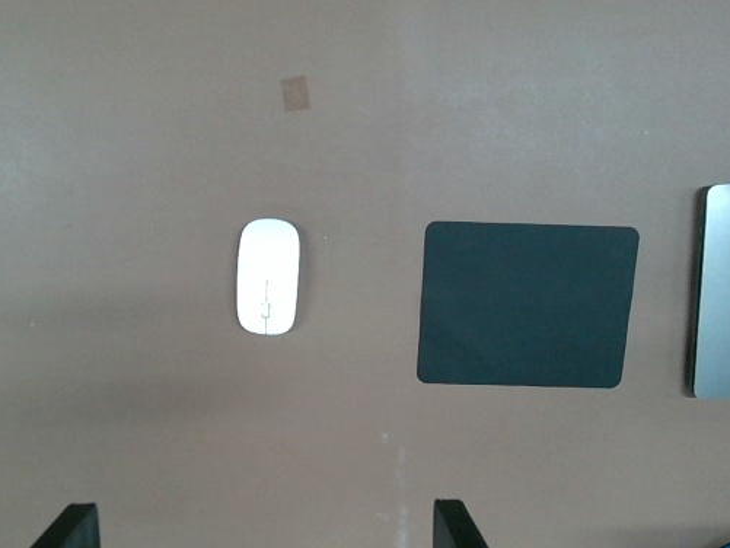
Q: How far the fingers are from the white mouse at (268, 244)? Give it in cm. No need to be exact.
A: Approx. 39cm.
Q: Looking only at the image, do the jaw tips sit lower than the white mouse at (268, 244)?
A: Yes.
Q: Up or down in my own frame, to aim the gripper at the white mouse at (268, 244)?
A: Up.
